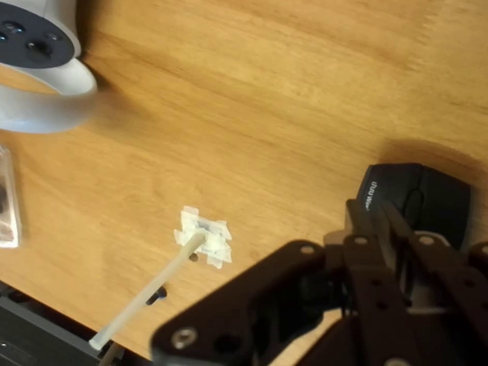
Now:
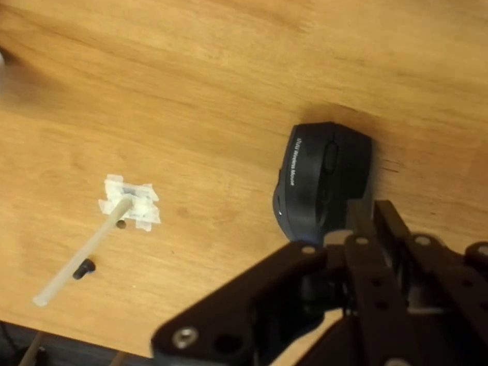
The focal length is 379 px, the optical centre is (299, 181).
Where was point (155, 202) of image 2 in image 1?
[227, 240]
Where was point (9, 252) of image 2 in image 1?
[93, 265]
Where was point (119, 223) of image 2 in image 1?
[191, 255]
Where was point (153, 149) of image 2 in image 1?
[230, 185]
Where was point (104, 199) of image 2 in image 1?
[179, 229]
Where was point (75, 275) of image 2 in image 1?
[146, 300]
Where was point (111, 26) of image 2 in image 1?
[199, 56]
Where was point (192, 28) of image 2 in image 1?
[281, 61]
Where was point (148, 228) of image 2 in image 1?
[218, 265]
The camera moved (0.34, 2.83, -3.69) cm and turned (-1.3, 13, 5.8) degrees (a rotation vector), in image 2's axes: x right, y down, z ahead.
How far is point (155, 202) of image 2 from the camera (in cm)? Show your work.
Match in image 1: (227, 240)
Lens distortion: small
Without the rotation = (227, 240) rotated by (1.3, -13, -5.8) degrees = (139, 247)
Parallax in y = 247 − 202 = 45 px
Pixels from centre = 247 − 181 = 66 px
Depth = (focal length × move down − pixels from centre × move ahead) ÷ parallax = (379 × 2.83 − 66 × (-3.69)) ÷ 45 = (1072.57 − (-243.54)) ÷ 45 = 1316.11 ÷ 45 = 29.2 cm
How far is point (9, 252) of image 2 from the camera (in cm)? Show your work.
Match in image 1: (93, 265)
Lens distortion: small
Without the rotation = (93, 265) rotated by (1.3, -13, -5.8) degrees = (-23, 298)
Parallax in y = 298 − 252 = 46 px
Pixels from centre = 298 − 181 = 117 px
Depth = (focal length × move down − pixels from centre × move ahead) ÷ parallax = (379 × 2.83 − 117 × (-3.69)) ÷ 46 = (1072.57 − (-431.73)) ÷ 46 = 1504.3 ÷ 46 = 32.7 cm
